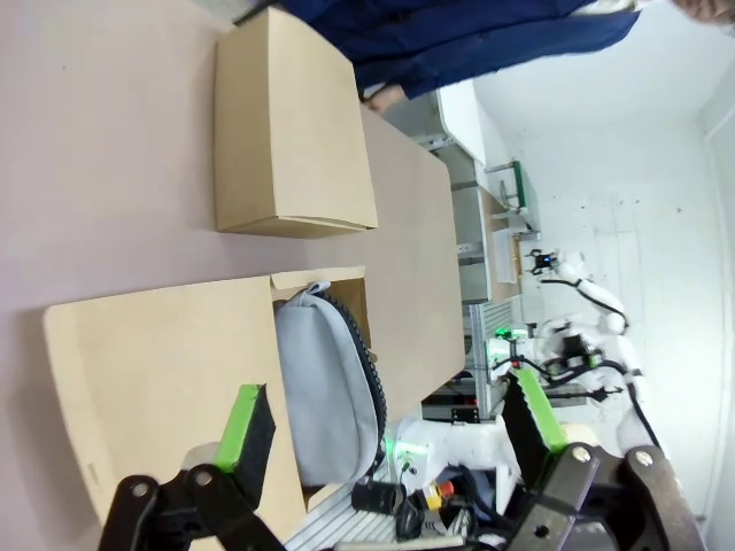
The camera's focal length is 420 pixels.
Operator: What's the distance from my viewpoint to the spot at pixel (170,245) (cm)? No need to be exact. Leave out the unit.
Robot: 37
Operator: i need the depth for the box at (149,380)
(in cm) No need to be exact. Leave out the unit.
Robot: 26
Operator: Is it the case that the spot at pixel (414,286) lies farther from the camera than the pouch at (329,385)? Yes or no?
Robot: yes
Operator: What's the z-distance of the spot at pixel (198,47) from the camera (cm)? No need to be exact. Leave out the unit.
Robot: 40
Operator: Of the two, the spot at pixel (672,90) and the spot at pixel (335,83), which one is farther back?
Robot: spot at pixel (672,90)
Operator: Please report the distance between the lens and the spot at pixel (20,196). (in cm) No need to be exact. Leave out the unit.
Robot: 24
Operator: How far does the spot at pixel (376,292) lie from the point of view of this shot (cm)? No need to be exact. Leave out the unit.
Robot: 73
